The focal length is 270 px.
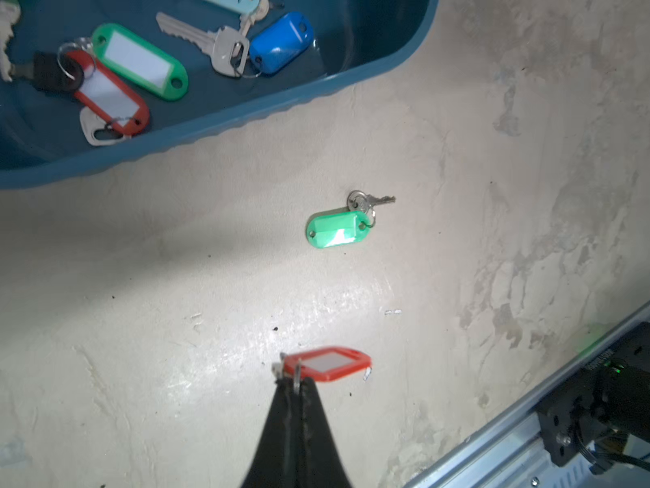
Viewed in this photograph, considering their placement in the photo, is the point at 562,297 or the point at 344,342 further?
the point at 562,297

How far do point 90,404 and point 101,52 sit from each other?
0.607 feet

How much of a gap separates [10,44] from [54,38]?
0.065ft

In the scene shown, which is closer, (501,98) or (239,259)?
(239,259)

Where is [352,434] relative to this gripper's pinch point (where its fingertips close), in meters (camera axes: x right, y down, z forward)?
(0.029, 0.092, 0.126)

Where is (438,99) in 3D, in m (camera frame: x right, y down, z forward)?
(0.091, -0.110, 0.227)

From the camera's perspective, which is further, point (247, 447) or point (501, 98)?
point (501, 98)

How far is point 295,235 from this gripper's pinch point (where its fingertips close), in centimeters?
10.8

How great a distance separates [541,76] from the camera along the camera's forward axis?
0.270 meters

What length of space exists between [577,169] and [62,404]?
46.1 centimetres

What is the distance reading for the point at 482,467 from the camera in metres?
0.281

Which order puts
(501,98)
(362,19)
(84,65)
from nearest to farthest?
(84,65) → (362,19) → (501,98)

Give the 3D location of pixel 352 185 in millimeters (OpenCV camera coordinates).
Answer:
(19, -41, 203)

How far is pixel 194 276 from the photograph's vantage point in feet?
0.543

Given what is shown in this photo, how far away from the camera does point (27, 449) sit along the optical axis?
0.139 meters

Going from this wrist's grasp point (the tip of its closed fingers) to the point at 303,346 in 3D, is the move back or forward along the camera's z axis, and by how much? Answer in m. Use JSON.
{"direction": "forward", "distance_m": 0.103}

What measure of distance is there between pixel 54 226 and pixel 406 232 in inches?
9.07

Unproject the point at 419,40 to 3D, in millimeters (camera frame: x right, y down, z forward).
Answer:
(46, -94, 137)

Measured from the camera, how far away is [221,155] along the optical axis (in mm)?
165

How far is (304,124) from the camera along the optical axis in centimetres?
18.5

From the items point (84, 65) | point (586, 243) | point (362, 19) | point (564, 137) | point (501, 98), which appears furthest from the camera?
point (586, 243)

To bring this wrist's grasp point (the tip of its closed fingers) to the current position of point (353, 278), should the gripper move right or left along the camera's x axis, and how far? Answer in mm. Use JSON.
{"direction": "right", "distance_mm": 29}

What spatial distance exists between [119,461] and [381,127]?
0.270 metres

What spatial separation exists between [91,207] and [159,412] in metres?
0.124

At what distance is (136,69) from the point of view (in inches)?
5.38

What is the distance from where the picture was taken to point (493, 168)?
0.257 meters

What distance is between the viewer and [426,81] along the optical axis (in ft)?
0.724
